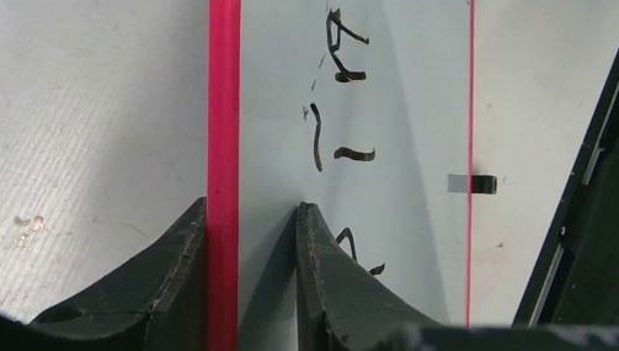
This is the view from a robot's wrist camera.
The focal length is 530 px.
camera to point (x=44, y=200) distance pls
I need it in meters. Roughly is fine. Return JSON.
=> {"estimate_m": 0.31}
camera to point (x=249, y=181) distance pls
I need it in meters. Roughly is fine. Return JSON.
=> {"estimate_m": 0.12}
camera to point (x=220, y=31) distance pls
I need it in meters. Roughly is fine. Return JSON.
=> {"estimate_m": 0.12}
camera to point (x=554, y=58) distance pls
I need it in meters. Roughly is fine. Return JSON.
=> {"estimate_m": 0.43}
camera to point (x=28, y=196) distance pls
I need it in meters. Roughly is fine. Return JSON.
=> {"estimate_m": 0.30}
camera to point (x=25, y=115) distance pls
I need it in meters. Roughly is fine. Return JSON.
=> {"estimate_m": 0.30}
